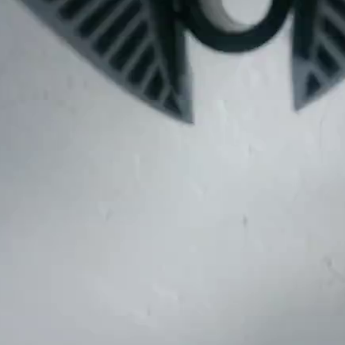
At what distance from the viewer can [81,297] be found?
22.4cm

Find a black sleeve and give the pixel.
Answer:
[231,22]

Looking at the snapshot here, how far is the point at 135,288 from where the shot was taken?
225 millimetres

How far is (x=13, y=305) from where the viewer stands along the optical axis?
225mm

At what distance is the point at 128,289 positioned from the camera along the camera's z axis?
22.5 centimetres

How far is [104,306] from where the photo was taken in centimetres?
22.1

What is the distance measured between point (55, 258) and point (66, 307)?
1.28 inches

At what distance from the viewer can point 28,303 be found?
225 mm

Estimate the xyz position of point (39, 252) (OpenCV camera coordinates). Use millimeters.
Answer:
(-85, 51, 240)

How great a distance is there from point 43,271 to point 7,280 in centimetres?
2.2

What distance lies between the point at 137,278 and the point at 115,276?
0.014 metres

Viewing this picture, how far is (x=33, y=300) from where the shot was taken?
226mm

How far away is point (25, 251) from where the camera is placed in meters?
0.240

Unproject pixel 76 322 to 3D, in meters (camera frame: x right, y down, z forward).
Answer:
(-0.056, 0.088, 0.217)
